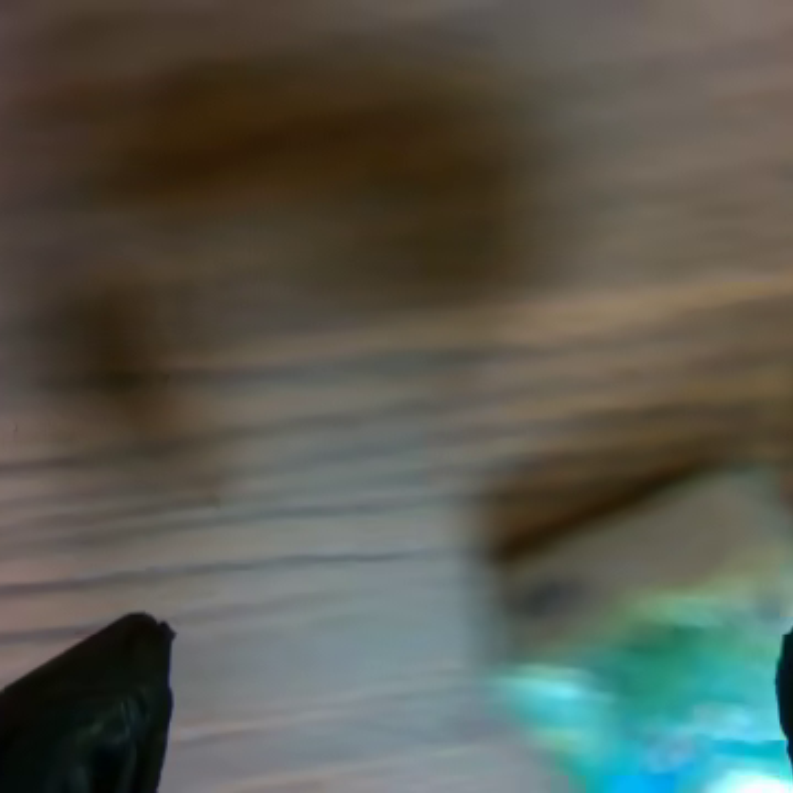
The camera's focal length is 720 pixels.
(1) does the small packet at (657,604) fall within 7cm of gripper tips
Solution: Yes.
